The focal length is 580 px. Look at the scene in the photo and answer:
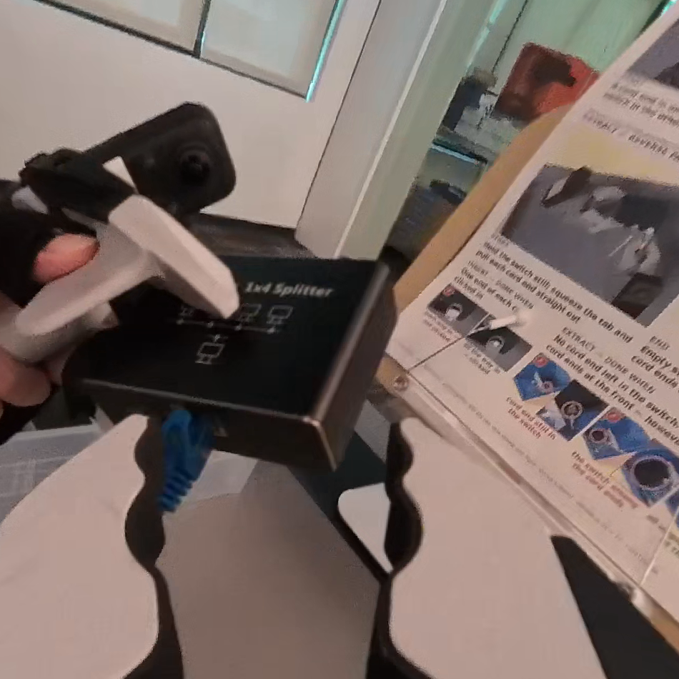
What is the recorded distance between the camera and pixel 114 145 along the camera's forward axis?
27.9 cm

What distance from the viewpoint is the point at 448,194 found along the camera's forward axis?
3.87 meters

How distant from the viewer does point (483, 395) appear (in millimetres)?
399

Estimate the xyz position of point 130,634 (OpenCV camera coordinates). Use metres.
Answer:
(-0.027, 0.038, 0.066)

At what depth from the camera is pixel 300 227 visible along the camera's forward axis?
385.0 centimetres

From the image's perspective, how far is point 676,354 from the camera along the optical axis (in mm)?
355

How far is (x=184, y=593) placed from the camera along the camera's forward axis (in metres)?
0.35

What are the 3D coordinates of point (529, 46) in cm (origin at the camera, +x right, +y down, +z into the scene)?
(105.0, -161.8, 387.5)

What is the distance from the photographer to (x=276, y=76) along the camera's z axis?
3.37 meters

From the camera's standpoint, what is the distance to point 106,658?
63mm

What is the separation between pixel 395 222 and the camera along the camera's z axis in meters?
4.06
